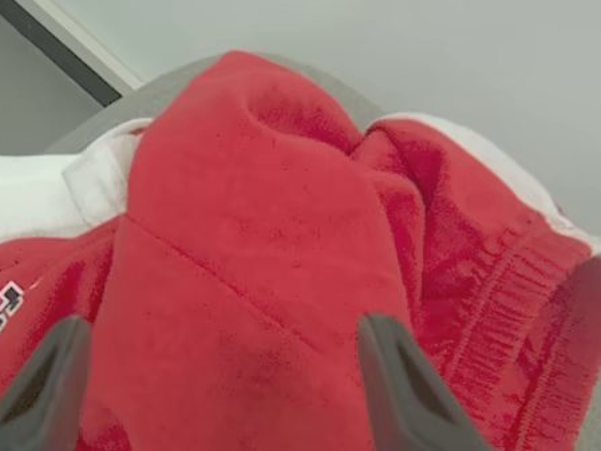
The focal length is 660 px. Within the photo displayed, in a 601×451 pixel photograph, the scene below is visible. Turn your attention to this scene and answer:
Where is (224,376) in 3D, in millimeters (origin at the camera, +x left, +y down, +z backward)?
(16, 32, -134)

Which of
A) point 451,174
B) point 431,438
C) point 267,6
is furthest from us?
point 267,6

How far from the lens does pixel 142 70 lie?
670 mm

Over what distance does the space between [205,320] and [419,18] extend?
0.429 meters

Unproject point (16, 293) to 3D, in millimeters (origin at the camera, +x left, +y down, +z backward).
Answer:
(72, 17, -158)

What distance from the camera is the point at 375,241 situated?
0.154 m

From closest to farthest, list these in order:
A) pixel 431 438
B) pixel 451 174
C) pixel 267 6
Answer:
pixel 431 438
pixel 451 174
pixel 267 6

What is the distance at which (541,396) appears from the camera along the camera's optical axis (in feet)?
0.694

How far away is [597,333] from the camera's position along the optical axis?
21.1 cm

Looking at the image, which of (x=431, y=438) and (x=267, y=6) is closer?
(x=431, y=438)

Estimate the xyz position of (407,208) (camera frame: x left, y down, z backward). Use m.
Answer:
(-0.029, -0.004, -0.184)

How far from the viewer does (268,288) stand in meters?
0.138

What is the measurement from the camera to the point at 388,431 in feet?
0.293

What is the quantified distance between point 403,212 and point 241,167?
5.7cm

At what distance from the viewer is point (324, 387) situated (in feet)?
0.437

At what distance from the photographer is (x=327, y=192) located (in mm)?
151

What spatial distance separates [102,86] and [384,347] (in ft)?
2.222

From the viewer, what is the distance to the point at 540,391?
212 millimetres

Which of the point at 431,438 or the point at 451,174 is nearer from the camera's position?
the point at 431,438

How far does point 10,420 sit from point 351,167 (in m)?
0.099

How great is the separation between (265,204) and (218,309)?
0.026 m

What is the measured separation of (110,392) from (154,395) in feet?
0.035
